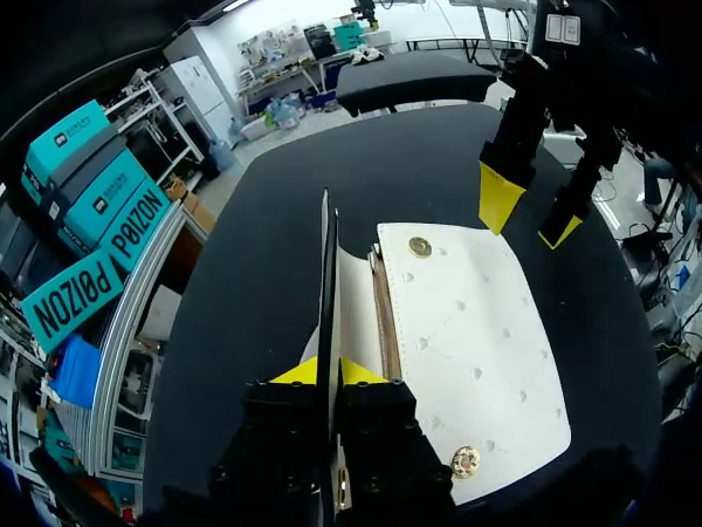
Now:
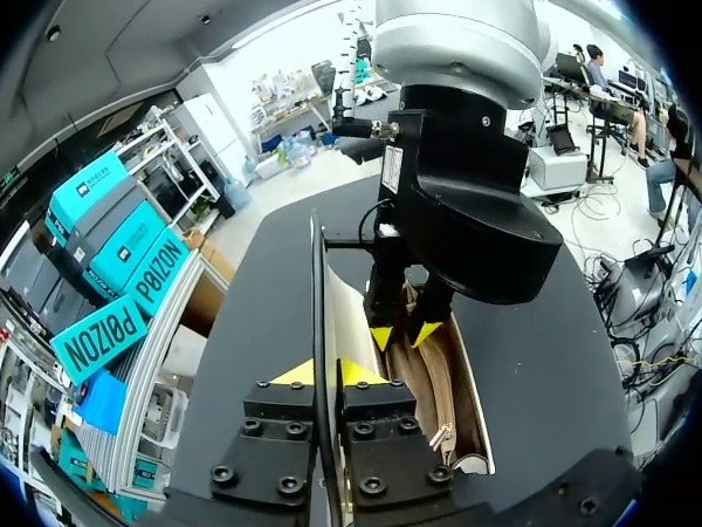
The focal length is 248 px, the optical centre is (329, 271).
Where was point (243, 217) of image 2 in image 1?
[228, 177]
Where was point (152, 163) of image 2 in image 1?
[136, 126]
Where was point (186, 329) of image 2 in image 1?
[166, 289]
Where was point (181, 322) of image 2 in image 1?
[160, 280]
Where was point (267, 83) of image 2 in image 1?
[257, 46]
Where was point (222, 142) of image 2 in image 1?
[209, 104]
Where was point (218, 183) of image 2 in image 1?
[202, 145]
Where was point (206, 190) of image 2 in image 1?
[190, 151]
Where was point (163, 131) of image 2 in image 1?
[148, 94]
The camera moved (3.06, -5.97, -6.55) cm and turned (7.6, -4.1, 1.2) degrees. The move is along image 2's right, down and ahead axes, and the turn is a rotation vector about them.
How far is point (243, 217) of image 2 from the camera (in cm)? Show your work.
Same point in image 1: (228, 177)
Lens distortion: too large to triangulate
Depth ~ 331.1 cm
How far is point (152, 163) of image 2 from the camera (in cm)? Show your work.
Same point in image 1: (136, 126)
Lens distortion: too large to triangulate
Depth ~ 263.4 cm
